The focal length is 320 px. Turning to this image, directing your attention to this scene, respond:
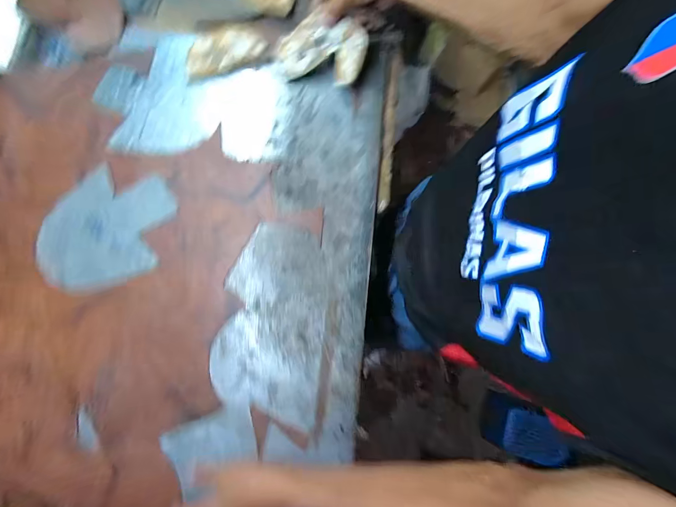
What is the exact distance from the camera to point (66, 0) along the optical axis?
1.931 feet

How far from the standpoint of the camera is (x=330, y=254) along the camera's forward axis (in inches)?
20.58

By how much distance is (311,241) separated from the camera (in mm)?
525

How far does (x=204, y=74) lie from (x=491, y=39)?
468 mm

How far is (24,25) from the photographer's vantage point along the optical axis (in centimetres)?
57.3

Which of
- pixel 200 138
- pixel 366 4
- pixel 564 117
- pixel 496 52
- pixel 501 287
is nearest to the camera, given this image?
pixel 564 117

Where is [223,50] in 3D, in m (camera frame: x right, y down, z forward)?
(-0.203, -0.359, 0.573)

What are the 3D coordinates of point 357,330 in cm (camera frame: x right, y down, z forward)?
(2.9, 11.8, 49.5)

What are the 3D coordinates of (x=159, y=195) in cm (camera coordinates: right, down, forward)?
(-28.7, -9.3, 52.0)

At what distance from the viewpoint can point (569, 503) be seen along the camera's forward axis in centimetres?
22.1

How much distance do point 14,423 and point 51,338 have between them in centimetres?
12.6

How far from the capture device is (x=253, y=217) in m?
0.53

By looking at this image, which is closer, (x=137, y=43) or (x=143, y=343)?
(x=143, y=343)

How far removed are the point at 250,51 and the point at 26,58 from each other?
40.3 cm

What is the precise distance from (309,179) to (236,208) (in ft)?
0.42

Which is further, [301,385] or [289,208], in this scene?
[289,208]

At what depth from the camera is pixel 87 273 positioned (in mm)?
494

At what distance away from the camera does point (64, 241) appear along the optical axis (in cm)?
48.7

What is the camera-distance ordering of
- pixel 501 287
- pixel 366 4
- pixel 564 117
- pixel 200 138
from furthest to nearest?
pixel 200 138
pixel 366 4
pixel 501 287
pixel 564 117

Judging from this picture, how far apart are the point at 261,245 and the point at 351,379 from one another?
0.25 meters

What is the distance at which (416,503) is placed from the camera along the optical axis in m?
0.32

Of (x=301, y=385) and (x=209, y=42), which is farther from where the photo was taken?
(x=209, y=42)

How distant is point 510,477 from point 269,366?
326 millimetres
